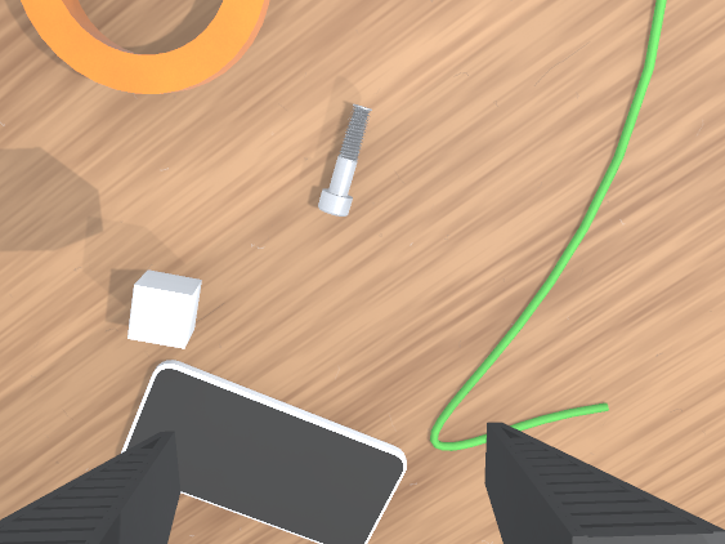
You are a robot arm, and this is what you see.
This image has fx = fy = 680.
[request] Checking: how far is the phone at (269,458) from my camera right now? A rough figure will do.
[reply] 37 centimetres
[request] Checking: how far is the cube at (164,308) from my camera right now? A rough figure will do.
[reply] 33 centimetres
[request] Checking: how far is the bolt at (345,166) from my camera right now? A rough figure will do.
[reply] 33 centimetres
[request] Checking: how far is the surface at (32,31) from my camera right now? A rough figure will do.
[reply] 32 centimetres
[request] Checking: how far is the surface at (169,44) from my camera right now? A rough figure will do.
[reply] 32 centimetres
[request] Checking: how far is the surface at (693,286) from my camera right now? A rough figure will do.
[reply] 37 centimetres
